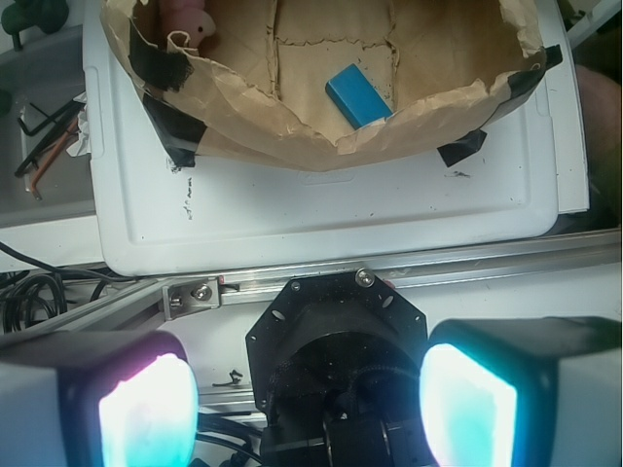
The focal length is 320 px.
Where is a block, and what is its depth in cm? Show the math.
Position in the image: (359, 95)
Endpoints: (340, 112), (373, 87)
Apparent size = sqrt((373 - 340)^2 + (112 - 87)^2) = 41 px
Physical size: about 3.4 cm
Distance = focal length * physical size / apparent size = 320 * 3.4 / 41 = 26.5 cm
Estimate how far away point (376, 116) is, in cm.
26.7
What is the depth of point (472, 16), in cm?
25.1
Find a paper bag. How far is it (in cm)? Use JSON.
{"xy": [244, 108], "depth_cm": 15.4}
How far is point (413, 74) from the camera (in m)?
0.274
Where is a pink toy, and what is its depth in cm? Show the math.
Position in the image: (186, 19)
Endpoints: (162, 24), (214, 24)
Apparent size = 214 - 162 = 52 px
Physical size: about 4.3 cm
Distance = focal length * physical size / apparent size = 320 * 4.3 / 52 = 26.5 cm
